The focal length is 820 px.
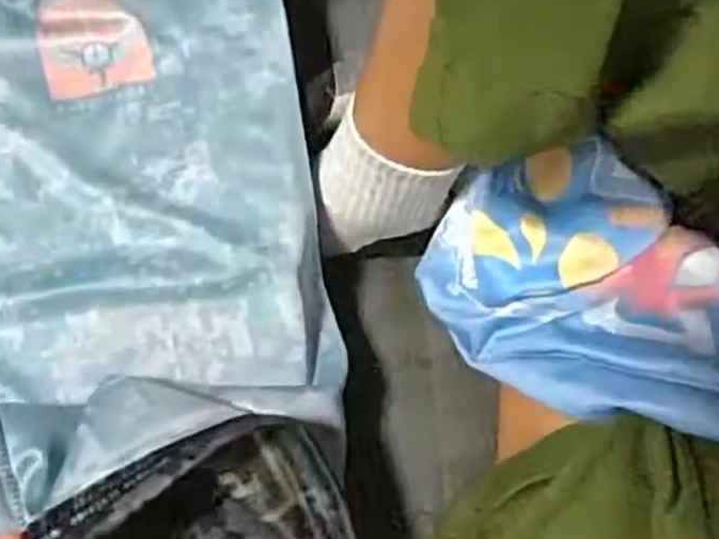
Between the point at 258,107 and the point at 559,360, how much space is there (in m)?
0.206

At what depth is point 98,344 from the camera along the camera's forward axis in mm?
397

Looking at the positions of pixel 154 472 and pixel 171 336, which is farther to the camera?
pixel 171 336

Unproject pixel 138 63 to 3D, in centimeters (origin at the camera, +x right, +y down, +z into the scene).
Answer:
(-12.3, -11.4, 43.7)

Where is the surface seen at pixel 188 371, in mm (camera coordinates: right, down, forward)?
(-86, 51, 400)

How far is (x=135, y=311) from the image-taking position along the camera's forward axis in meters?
0.403

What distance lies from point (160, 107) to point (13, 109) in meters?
0.079

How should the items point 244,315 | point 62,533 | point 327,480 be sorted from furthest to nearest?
point 244,315, point 327,480, point 62,533

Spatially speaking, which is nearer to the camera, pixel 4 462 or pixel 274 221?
pixel 4 462

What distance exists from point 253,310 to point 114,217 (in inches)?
3.46

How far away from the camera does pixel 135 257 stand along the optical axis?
1.347 ft

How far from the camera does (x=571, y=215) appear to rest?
451 millimetres

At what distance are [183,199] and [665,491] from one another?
26.7cm

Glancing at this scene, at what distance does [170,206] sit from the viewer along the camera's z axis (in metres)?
0.420

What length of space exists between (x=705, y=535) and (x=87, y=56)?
0.380m

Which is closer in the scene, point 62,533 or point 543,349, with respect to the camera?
point 62,533

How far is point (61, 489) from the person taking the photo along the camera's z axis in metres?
0.318

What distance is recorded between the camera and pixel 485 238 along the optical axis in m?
0.449

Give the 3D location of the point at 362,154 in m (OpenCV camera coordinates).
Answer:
(0.000, -0.060, 0.426)

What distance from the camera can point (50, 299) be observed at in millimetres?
399

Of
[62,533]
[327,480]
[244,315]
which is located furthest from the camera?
[244,315]

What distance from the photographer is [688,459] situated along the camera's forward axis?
39.0cm

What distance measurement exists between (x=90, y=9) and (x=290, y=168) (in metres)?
0.143
